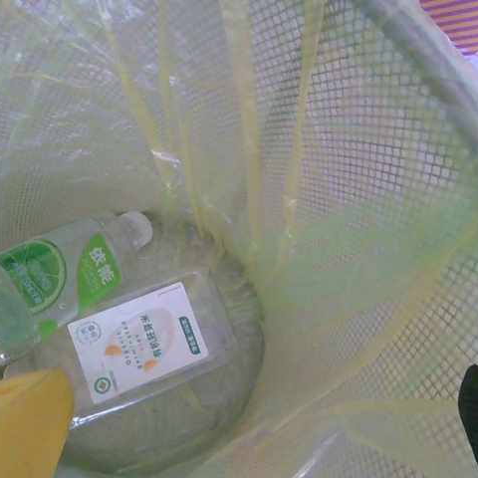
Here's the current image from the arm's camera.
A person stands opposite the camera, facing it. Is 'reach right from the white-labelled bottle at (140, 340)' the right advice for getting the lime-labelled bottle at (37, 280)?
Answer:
yes
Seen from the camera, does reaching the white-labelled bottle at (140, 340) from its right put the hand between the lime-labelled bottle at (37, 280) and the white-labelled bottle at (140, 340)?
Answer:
no
